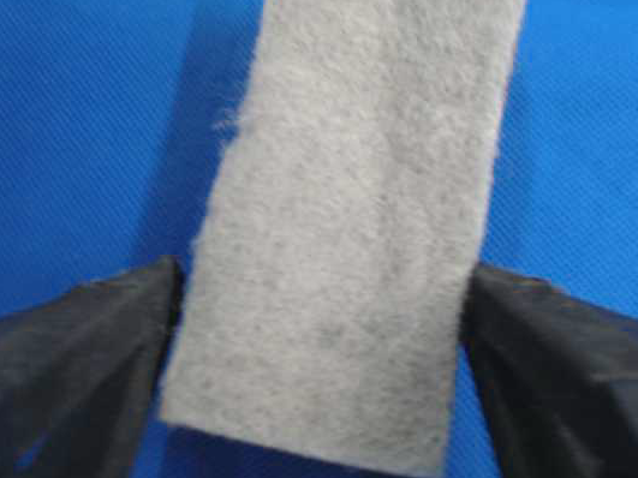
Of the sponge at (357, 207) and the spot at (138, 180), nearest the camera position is the sponge at (357, 207).
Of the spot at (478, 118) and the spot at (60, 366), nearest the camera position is the spot at (60, 366).
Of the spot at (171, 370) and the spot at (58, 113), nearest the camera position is the spot at (171, 370).
